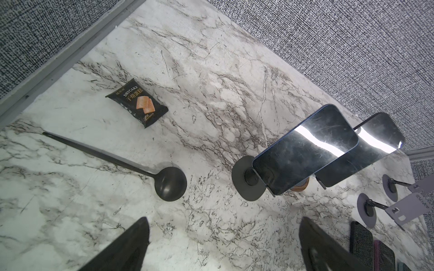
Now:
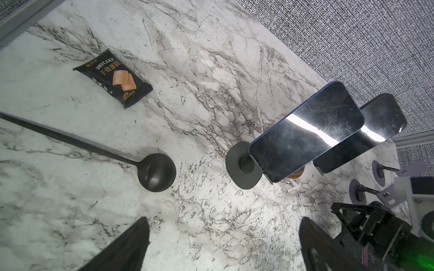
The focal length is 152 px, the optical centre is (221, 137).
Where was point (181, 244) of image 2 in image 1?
[190, 250]
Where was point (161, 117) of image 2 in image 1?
[175, 135]
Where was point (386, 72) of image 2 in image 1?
[391, 87]
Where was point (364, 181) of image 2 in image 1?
[373, 196]
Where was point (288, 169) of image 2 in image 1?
[289, 183]
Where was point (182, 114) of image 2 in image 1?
[193, 132]
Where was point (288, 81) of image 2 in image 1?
[292, 98]
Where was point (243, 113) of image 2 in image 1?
[248, 129]
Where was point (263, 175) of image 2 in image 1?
[266, 188]
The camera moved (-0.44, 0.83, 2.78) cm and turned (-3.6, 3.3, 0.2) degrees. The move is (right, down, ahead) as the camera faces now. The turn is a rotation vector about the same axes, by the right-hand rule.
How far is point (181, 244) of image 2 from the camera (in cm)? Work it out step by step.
Match in image 1: (190, 250)
Lens distortion: small, but non-square pixels can throw off triangulation
Depth by eye ≈ 20.9 cm
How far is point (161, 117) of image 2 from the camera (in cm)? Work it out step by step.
Match in image 1: (175, 135)
Lens distortion: small
Corrected for the turn = (175, 135) rotated by (3.6, -3.3, -0.2) degrees = (165, 125)
Disparity in y = 125 - 117 = 8 px, too small to triangulate
Depth by eye ≈ 23.9 cm
